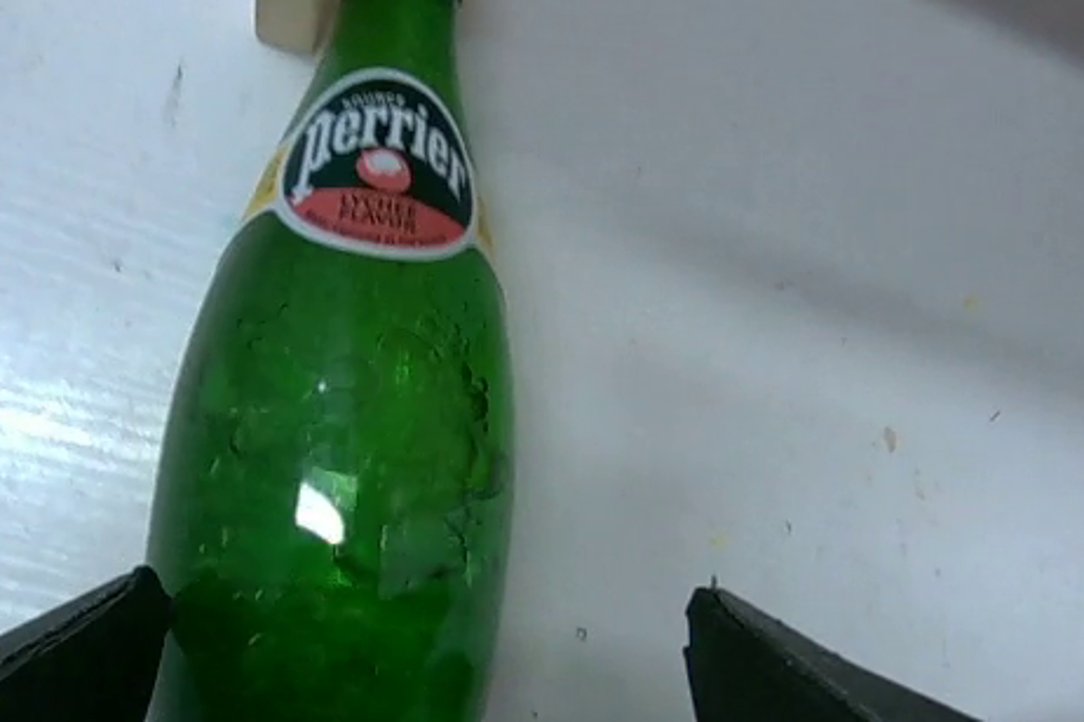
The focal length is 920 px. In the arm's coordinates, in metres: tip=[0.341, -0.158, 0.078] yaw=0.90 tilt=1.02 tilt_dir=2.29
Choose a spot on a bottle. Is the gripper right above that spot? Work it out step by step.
Bottle: pixel (334, 493)
Going straight down, the gripper lands at: (422, 602)
Offset right in the image ≈ -0.016 m
Offset up in the image ≈ 0.017 m
Image right, in the arm's axes = (cos(yaw), sin(yaw)) = (cos(0.90), sin(0.90)) = (0.622, 0.783)
Image up, in the arm's axes = (-sin(yaw), cos(yaw)) = (-0.783, 0.622)
Move = offset right × image right + offset up × image up = -0.016 × (0.622, 0.783) + 0.017 × (-0.783, 0.622) = (-0.023, -0.002) m
Goal = tip + move = (0.341, -0.158) + (-0.023, -0.002) = (0.318, -0.160) m
Distance to move = √((-0.023)² + (-0.002)²) = 0.023 m
Lined up (within 0.02 m)? 0.023 ≥ 0.02, so no
